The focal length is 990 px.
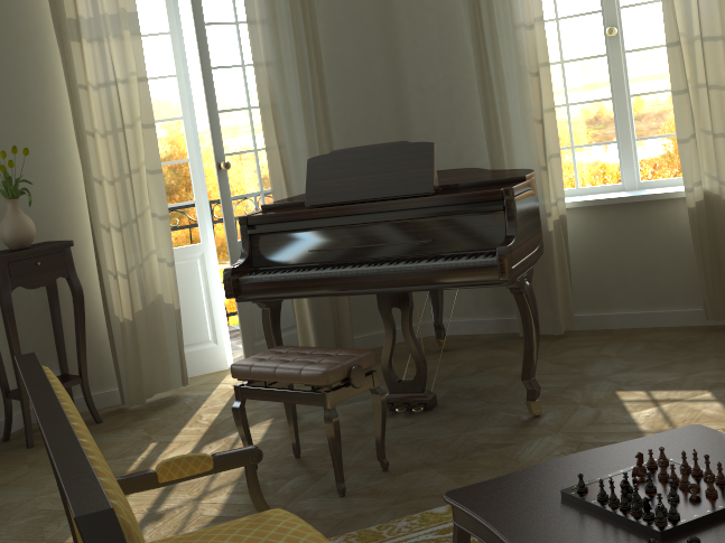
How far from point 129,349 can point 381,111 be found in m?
2.37

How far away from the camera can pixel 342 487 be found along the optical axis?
4.27 m

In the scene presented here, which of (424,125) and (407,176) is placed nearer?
(407,176)

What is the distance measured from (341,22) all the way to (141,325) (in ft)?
8.00

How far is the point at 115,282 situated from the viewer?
6.06m

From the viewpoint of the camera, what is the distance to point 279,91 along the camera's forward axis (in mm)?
6368

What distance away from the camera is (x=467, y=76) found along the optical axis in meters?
6.70

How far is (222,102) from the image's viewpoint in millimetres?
6511

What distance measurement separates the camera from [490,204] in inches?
191

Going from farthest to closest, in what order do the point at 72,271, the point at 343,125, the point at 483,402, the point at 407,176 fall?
the point at 343,125
the point at 72,271
the point at 483,402
the point at 407,176

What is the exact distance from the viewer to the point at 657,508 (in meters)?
2.45

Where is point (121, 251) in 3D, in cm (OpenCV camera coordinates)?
(-149, -12, 605)

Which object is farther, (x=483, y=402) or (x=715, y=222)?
(x=715, y=222)

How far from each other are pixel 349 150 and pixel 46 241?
214 centimetres

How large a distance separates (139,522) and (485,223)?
2.10 m

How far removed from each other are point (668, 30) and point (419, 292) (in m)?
2.39

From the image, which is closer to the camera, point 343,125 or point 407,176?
point 407,176

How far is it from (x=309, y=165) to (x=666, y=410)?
2.14 metres

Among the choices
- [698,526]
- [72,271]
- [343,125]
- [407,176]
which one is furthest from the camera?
[343,125]

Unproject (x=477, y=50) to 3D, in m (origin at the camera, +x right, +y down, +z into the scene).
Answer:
(0.74, -1.42, 6.42)

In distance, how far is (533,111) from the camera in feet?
20.8

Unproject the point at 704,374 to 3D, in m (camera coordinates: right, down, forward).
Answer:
(1.78, 0.53, 5.39)

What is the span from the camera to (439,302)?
21.6ft
